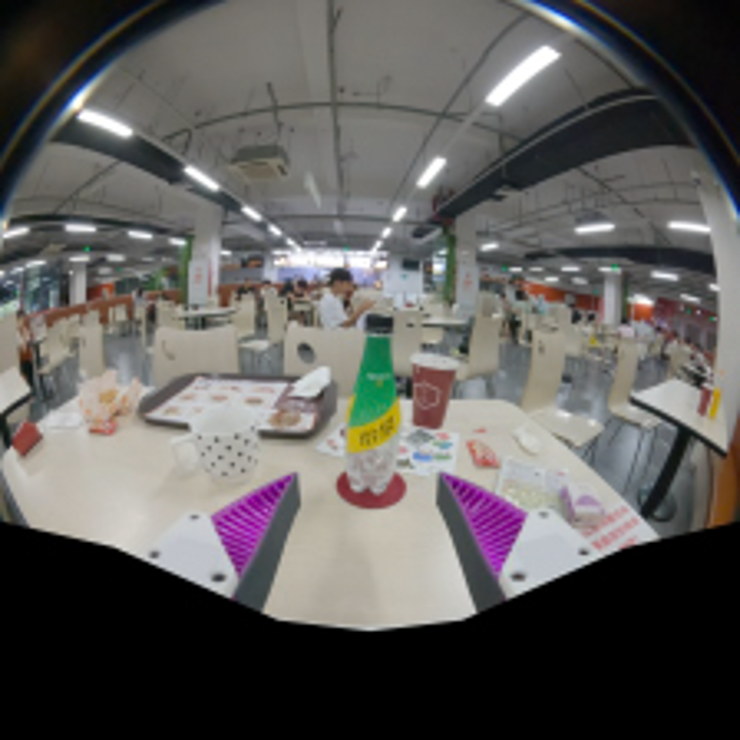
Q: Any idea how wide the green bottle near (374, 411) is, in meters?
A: 0.051 meters.
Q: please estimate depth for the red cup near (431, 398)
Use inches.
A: 19.6 inches.
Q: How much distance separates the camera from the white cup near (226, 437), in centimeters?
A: 29.5 centimeters.
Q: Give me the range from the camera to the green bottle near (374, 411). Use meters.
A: 0.288 meters.
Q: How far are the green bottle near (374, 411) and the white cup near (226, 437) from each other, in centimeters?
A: 17.4 centimeters.
